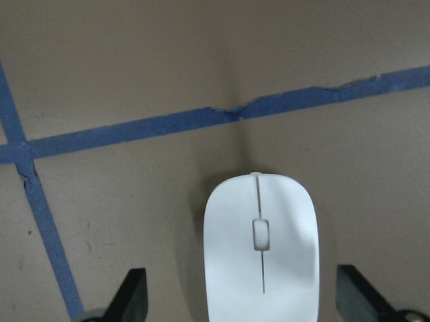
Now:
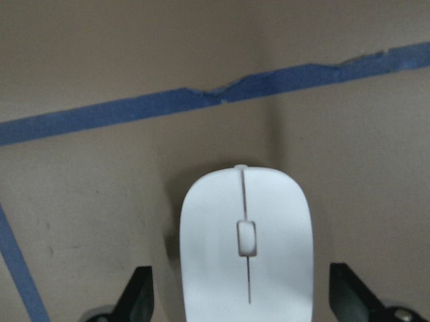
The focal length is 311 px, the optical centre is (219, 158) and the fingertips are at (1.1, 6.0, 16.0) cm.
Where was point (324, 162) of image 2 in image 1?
[327, 169]
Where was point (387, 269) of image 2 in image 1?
[386, 267]
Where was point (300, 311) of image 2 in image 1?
[308, 301]
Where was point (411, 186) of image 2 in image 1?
[405, 191]
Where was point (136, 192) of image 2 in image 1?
[165, 195]
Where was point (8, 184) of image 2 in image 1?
[56, 189]
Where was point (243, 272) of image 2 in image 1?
[258, 264]
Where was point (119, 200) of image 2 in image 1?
[150, 203]
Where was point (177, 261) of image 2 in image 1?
[200, 256]
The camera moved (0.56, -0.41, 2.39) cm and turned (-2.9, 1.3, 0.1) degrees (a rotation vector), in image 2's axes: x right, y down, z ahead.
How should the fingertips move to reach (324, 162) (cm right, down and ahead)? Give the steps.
Same point in image 1: (327, 169)
Lens distortion: small
With the camera's turn undone = (327, 169) rotated by (2.9, -1.3, -0.1) degrees = (319, 153)
Shift in y = 153 - 162 = -9 px, too small to triangulate
Depth ≈ 14.4 cm
Right of the camera = (x - centre x) * depth / focal length = (324 - 219) * 14.4 / 311 = 4.9 cm
Down from the camera = (y - centre y) * depth / focal length = (162 - 158) * 14.4 / 311 = 0.2 cm
Offset = (right, down, depth) - fingertips = (4.9, 0.2, 14.4) - (1.1, 6.0, 16.0) = (3.8, -5.8, -1.6) cm
If I closed now, would that point be between the fingertips? no
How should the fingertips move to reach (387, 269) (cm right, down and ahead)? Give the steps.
Same point in image 1: (386, 267)
Lens distortion: small
With the camera's turn undone = (386, 267) rotated by (2.9, -1.3, -0.1) degrees = (375, 248)
Shift in y = 248 - 269 = -21 px
Pixels from centre = 248 - 158 = 90 px
Depth = (focal length * move down - pixels from centre * move ahead) / shift = (311 * (-0.41) - 90 * 2.39) / (-21) = (-127.51 - 215.1) / (-21) = -342.61 / (-21) = 16.3 cm
Right of the camera = (x - centre x) * depth / focal length = (387 - 219) * 16.3 / 311 = 8.8 cm
Down from the camera = (y - centre y) * depth / focal length = (269 - 158) * 16.3 / 311 = 5.8 cm
Offset = (right, down, depth) - fingertips = (8.8, 5.8, 16.3) - (1.1, 6.0, 16.0) = (7.7, -0.2, 0.3) cm
If I closed now, would that point be between the fingertips? no
